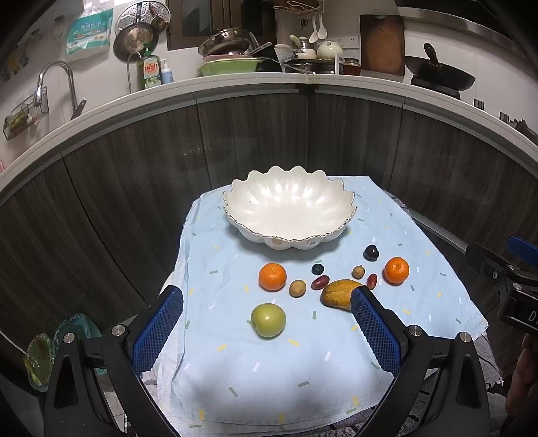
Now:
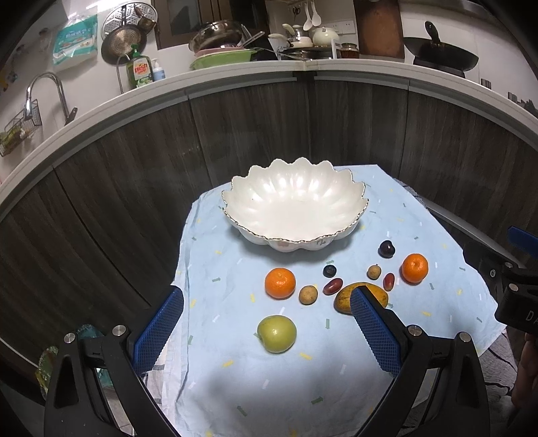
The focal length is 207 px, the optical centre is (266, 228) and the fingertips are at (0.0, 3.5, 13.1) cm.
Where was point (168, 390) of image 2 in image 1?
[164, 371]
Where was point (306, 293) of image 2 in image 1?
[295, 286]
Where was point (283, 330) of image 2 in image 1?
[275, 316]
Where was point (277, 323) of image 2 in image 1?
[269, 310]
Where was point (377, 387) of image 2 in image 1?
[359, 375]
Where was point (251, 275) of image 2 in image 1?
[246, 269]
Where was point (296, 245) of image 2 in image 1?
[289, 243]
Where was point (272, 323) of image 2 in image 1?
[264, 309]
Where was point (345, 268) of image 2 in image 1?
[332, 267]
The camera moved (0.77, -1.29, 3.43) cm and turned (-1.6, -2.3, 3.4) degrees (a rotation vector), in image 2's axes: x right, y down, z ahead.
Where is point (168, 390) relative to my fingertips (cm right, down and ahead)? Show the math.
Match in image 1: (164, 371)
Lens distortion: too large to triangulate
Depth ~ 18.4 cm
Right of the camera ~ -12.8 cm
Down from the camera ~ 21.1 cm
From the fingertips = (right, down, depth) - fingertips = (-12.8, 21.1, 18.4) - (0.0, 3.5, 13.1) = (-12.8, 17.6, 5.3) cm
Would the fingertips close on that exact spot? no
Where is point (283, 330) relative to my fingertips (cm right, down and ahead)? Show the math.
Match in image 1: (275, 316)
Lens distortion: too large to triangulate
Depth ~ 21.6 cm
Right of the camera ~ 2.0 cm
Down from the camera ~ 11.6 cm
From the fingertips = (right, down, depth) - fingertips = (2.0, 11.6, 21.6) - (0.0, 3.5, 13.1) = (2.0, 8.1, 8.5) cm
Would the fingertips close on that exact spot? no
